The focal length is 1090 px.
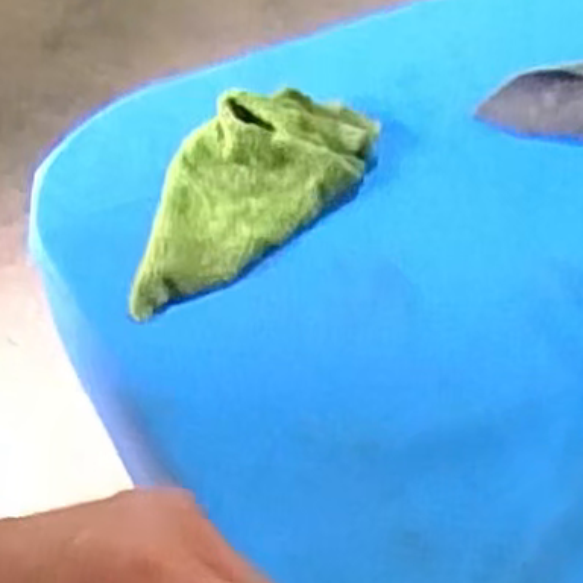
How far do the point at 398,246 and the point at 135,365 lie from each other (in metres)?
0.13

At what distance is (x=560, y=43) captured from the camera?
584 millimetres

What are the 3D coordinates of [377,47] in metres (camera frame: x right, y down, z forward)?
(0.047, -0.134, 0.607)

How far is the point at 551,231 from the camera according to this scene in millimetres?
498

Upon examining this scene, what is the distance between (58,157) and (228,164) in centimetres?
9.4

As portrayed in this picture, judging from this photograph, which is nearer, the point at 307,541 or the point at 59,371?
the point at 307,541

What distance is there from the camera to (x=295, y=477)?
16.20 inches

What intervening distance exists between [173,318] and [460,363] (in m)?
0.12

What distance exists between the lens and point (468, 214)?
20.18 inches

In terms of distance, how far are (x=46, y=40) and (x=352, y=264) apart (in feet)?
4.85

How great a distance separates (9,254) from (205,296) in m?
1.03

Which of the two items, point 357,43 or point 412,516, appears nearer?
point 412,516

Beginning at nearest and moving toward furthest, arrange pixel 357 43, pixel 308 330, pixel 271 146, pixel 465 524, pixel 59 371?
pixel 465 524, pixel 308 330, pixel 271 146, pixel 357 43, pixel 59 371

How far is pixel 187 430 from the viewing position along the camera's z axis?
1.419ft

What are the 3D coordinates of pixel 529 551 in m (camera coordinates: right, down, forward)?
(0.084, 0.092, 0.378)

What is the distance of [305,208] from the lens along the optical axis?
1.669ft

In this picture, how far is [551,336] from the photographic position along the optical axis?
1.493 ft

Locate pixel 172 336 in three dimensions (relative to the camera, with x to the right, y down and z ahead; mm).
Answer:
(-51, 19, 468)

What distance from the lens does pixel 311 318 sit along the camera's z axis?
0.47m

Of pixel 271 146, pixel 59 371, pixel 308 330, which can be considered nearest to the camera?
pixel 308 330

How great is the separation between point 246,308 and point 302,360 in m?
0.04

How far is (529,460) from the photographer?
1.344 feet

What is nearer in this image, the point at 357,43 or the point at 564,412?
the point at 564,412
